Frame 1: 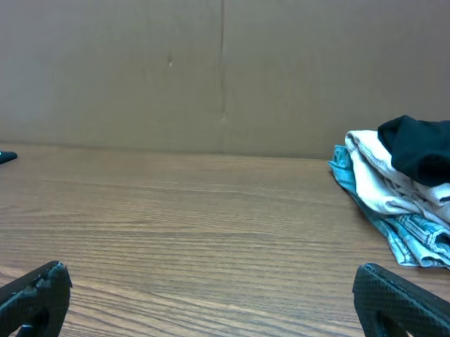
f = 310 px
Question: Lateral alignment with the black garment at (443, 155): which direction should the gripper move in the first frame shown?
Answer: right

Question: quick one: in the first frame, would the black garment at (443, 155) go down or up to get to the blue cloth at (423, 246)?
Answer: down

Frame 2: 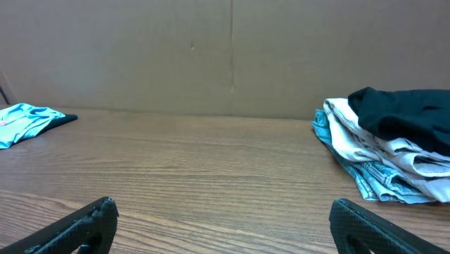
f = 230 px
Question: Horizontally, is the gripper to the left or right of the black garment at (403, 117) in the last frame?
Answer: left

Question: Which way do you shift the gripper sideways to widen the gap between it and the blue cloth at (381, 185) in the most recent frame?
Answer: left

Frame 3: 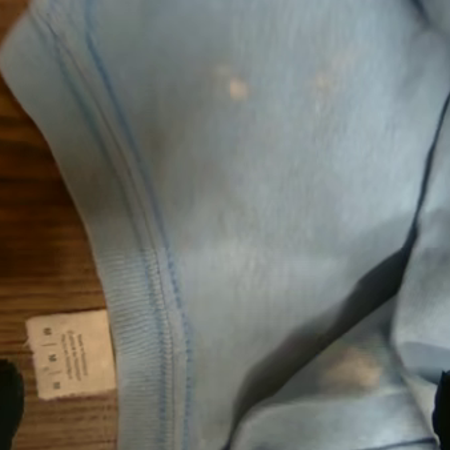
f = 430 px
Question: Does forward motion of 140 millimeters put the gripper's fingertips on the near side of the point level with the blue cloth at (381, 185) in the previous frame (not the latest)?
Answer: Yes.

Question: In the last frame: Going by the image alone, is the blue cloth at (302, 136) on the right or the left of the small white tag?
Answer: right

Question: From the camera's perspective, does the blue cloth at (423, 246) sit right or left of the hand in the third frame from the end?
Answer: right

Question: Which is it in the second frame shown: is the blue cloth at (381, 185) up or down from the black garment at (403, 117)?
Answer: down

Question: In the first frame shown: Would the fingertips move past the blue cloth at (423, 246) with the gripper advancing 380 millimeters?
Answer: Yes.

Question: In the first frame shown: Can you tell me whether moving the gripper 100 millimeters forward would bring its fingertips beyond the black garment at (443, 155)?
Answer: No.

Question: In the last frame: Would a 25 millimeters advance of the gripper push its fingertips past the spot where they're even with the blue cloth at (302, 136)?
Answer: No.

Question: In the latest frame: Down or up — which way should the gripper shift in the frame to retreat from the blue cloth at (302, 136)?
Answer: down

